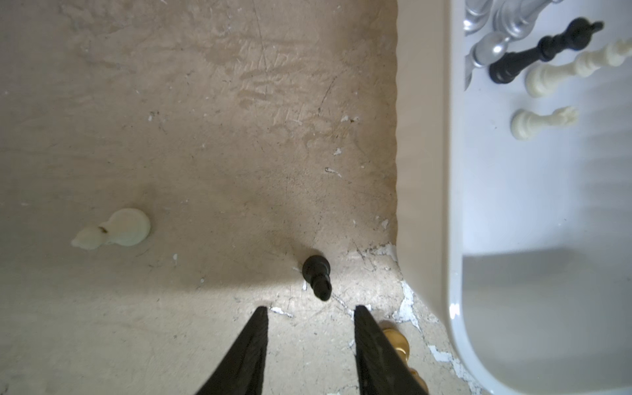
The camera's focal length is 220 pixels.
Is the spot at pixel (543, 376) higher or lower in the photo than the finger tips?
lower
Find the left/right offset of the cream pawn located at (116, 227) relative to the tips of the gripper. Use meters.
left: 0.098 m
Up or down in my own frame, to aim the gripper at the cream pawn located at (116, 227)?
up
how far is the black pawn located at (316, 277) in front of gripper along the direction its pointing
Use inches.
1.1 in
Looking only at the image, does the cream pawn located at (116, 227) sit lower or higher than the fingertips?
higher
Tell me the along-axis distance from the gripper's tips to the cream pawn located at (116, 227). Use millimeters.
29 mm
